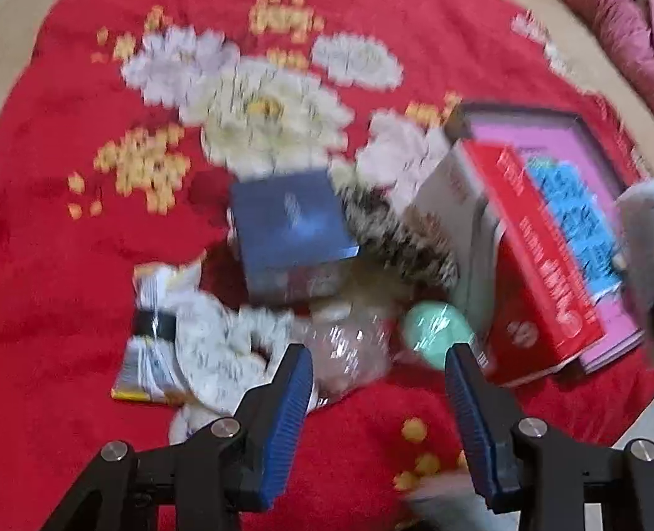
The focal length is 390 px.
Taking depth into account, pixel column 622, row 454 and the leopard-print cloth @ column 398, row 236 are 20.5cm apart.
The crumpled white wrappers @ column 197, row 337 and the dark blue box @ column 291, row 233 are 8.8cm apart.
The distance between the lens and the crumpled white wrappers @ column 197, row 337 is 22.7cm.
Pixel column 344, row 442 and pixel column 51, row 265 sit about 26.0cm from each other.
